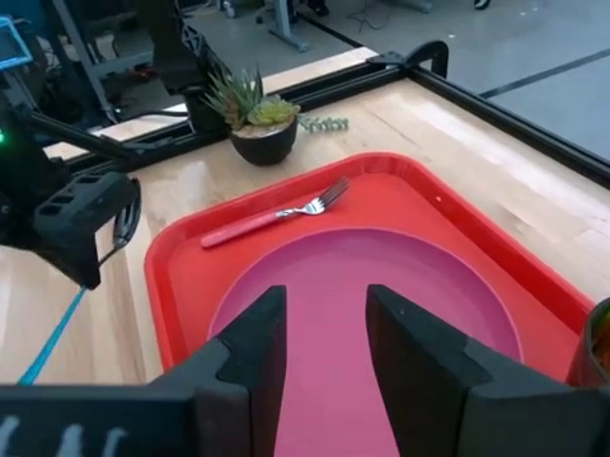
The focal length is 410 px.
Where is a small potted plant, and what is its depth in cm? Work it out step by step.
Pixel: (259, 114)
Endpoints: (214, 84), (290, 149)
Size in the image = sqrt((290 - 214)**2 + (149 - 84)**2) = 100 px
Actual size ~ 14.7 cm
Depth = focal length * actual size / size in the image = 410 * 14.7 / 100 = 60.3 cm
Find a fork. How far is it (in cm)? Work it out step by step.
Pixel: (324, 201)
Endpoints: (205, 247), (346, 190)
Size in the image = sqrt((346 - 205)**2 + (247 - 190)**2) = 152 px
Actual size ~ 18.5 cm
Depth = focal length * actual size / size in the image = 410 * 18.5 / 152 = 49.9 cm
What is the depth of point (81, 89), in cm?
254.9
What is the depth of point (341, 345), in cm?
35.5
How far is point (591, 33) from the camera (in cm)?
268.6
